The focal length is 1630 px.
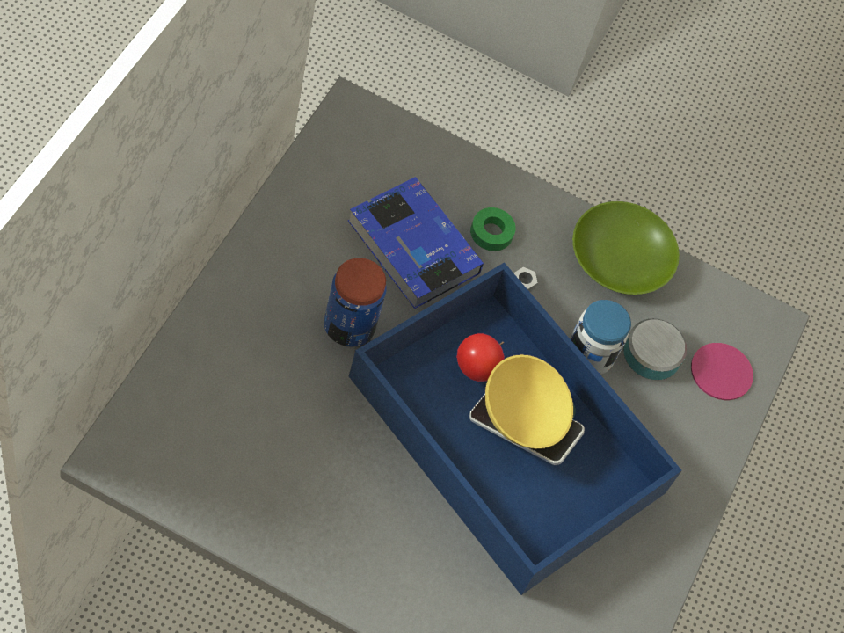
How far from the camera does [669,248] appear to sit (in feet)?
7.840

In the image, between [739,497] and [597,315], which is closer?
[597,315]

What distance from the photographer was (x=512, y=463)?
7.202 feet

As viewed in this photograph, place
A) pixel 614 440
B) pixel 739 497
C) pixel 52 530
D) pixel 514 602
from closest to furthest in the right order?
pixel 514 602, pixel 614 440, pixel 52 530, pixel 739 497

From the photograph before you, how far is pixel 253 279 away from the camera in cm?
227.6

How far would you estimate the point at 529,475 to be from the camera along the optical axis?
2.191 m

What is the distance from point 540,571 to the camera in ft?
6.743

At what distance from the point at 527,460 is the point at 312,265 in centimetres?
41.2

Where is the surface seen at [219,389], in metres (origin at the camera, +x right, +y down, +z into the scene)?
(-0.272, 0.097, 2.183)

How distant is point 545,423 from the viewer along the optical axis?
86.15 inches

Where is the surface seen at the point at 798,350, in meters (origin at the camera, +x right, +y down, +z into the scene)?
(0.793, 0.071, 3.424)

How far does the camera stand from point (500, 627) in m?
2.079

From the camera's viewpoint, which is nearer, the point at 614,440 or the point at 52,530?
the point at 614,440

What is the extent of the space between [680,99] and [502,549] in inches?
73.88

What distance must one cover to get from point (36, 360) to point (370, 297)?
1.440 feet

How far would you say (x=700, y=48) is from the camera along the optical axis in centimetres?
380.1

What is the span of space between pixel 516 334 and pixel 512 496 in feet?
0.819
